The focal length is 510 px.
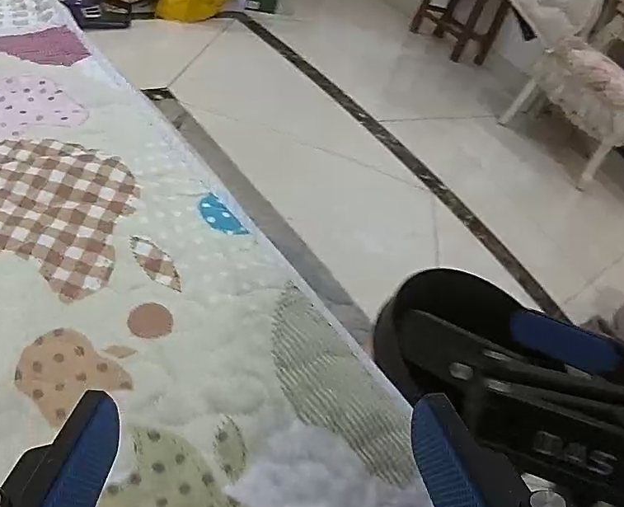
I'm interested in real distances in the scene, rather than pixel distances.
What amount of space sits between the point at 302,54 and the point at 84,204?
172.8 centimetres

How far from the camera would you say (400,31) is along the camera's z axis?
251.5 centimetres

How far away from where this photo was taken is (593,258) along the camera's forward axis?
151.8 centimetres

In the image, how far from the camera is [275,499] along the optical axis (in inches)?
7.44

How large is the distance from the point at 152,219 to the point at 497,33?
268.5cm

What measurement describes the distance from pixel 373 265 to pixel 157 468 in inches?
37.05

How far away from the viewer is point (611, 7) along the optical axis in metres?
1.994

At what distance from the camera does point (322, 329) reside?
26.3 centimetres

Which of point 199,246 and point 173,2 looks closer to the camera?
point 199,246

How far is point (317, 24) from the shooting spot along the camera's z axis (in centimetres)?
216.5

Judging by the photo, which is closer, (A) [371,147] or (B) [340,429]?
(B) [340,429]

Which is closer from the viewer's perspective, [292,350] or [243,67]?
[292,350]

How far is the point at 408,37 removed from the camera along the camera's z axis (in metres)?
2.484

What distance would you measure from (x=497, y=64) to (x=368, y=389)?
270.1 cm

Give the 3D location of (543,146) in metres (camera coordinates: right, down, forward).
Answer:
(1.020, -0.473, 2.034)

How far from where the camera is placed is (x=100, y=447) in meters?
0.096

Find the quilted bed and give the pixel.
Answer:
[8, 235]

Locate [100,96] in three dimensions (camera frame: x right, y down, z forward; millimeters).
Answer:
(-156, -120, 347)
